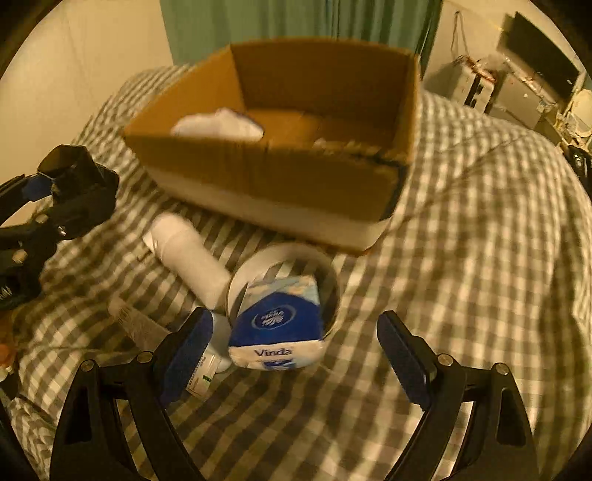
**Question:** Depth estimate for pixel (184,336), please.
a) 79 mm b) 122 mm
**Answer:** a)

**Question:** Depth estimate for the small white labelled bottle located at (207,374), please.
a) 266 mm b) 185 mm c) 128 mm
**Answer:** c)

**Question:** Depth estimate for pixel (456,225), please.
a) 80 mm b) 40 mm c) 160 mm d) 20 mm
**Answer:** c)

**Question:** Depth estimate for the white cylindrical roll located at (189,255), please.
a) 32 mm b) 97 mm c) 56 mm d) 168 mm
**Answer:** d)

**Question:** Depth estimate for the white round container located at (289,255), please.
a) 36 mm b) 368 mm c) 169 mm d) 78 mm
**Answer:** c)

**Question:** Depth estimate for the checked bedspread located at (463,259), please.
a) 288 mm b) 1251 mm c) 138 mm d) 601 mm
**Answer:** c)

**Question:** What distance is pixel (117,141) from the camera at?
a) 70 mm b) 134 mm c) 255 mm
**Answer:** c)

